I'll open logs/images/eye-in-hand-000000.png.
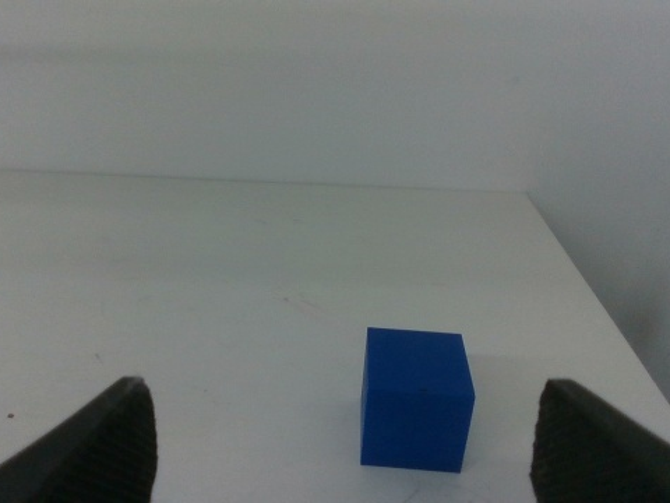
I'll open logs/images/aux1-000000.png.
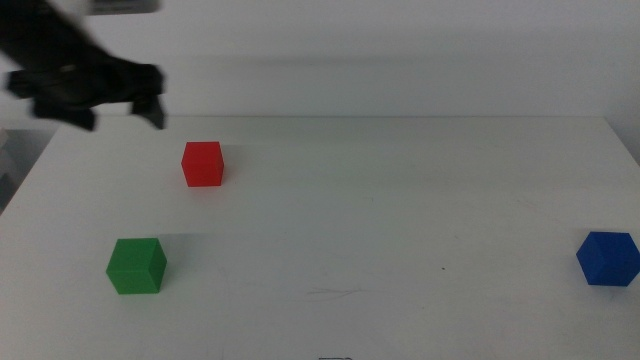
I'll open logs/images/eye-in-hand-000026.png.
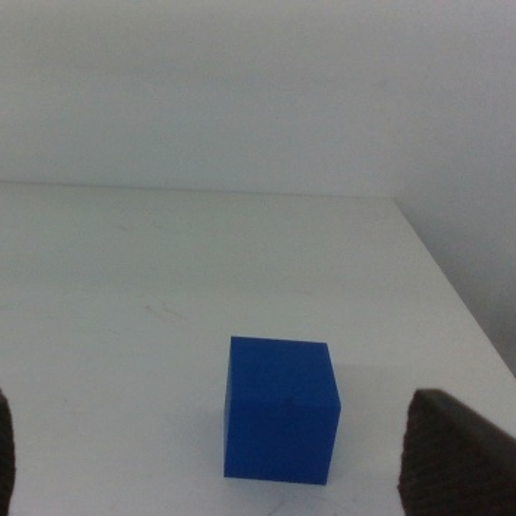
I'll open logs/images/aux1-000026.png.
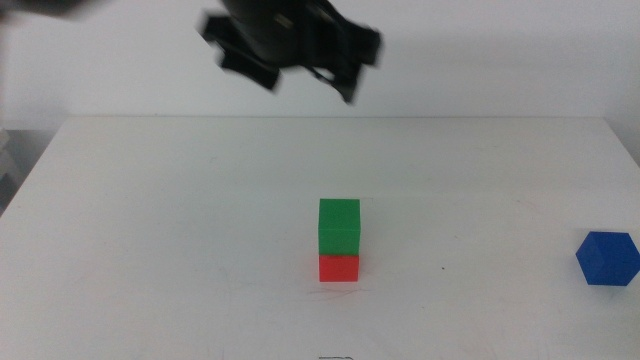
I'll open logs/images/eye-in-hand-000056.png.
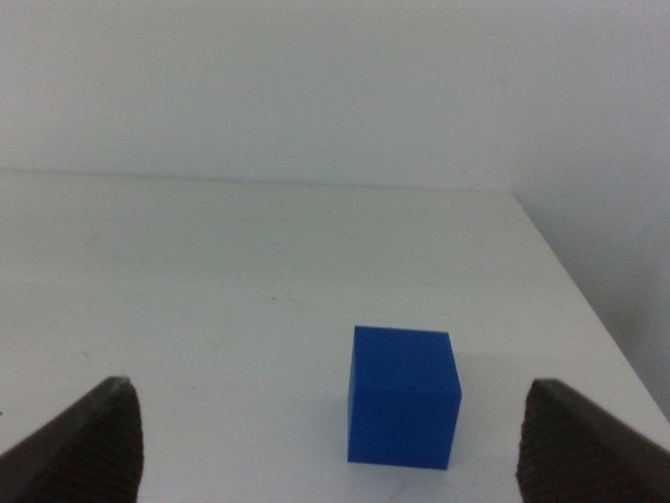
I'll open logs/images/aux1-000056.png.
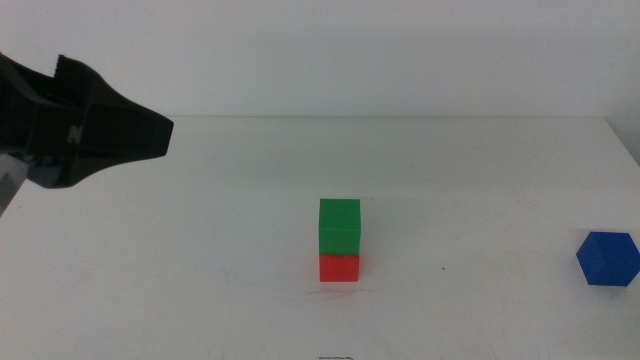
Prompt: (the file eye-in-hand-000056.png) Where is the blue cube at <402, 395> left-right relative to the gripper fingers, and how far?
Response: 41 mm to the right

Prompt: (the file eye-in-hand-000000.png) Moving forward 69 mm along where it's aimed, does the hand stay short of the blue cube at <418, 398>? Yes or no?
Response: yes

